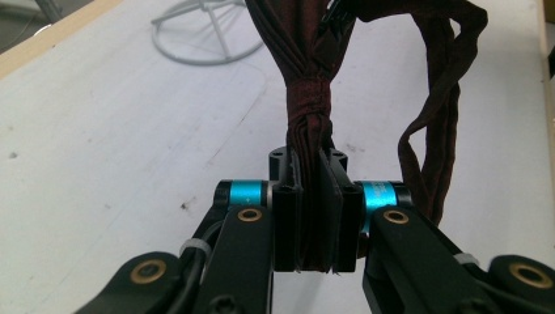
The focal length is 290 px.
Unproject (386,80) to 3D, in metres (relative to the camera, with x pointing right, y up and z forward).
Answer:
(0.116, 0.081, 0.302)

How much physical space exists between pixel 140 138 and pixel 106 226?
0.081 m

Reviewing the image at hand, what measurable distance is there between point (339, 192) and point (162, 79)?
27.1 cm

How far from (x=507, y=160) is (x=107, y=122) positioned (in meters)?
0.360

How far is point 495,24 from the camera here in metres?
0.371

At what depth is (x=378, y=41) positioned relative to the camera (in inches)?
13.38

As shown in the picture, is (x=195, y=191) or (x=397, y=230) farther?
(x=195, y=191)

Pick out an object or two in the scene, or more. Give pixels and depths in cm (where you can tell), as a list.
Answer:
- bow tie (309, 105)
- strap (432, 131): 10.5 cm

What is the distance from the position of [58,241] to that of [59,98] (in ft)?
0.490

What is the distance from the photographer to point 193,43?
0.327 meters

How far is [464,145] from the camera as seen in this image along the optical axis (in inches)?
10.10

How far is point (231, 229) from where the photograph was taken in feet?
0.209

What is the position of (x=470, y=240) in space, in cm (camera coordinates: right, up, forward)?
(14.2, -6.1, 20.8)

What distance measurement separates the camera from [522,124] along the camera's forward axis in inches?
10.76

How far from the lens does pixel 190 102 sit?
0.275 m

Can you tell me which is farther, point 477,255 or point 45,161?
point 45,161

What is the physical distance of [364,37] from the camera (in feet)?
1.126

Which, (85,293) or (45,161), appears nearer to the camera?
(85,293)
